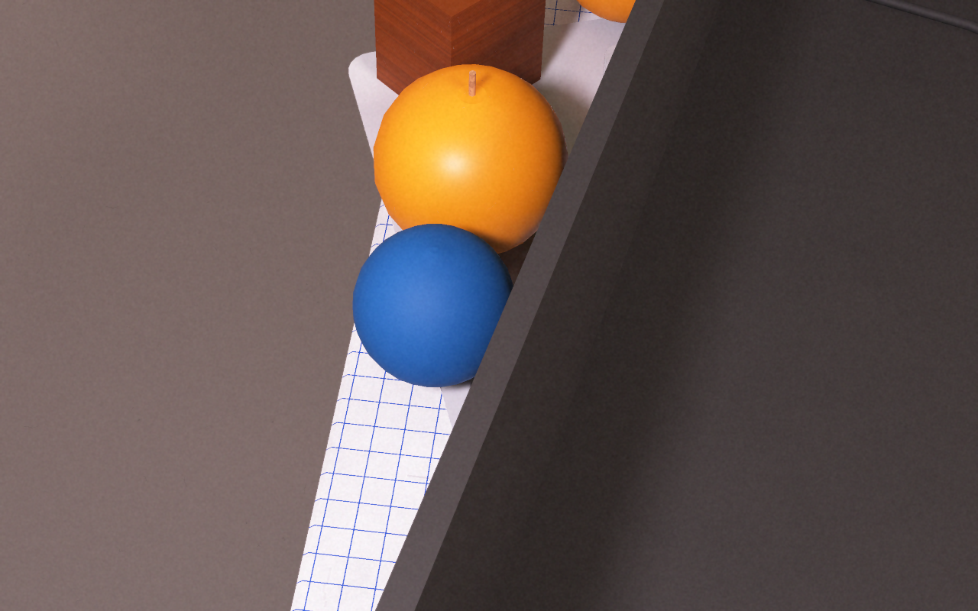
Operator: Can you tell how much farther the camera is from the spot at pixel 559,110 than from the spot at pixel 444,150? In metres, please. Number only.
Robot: 0.103
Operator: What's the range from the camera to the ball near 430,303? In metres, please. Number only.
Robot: 0.543
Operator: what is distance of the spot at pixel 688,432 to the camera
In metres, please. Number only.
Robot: 0.571
